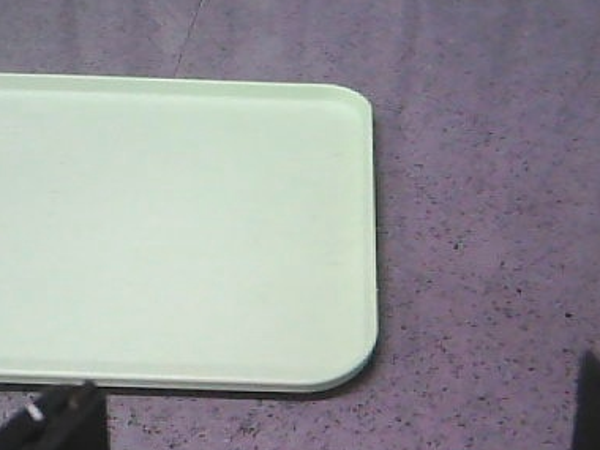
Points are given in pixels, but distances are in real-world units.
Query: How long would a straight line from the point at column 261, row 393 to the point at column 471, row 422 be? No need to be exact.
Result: around 9 centimeters
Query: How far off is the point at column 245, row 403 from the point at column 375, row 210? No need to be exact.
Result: around 15 centimeters
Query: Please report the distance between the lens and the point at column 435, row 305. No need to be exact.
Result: around 38 centimeters
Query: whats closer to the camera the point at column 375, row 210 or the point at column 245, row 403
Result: the point at column 245, row 403
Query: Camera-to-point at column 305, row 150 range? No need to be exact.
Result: around 49 centimeters
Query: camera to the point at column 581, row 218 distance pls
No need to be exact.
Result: around 43 centimeters
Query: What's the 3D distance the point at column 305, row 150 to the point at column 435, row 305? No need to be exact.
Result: around 15 centimeters
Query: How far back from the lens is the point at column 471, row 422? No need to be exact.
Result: around 33 centimeters
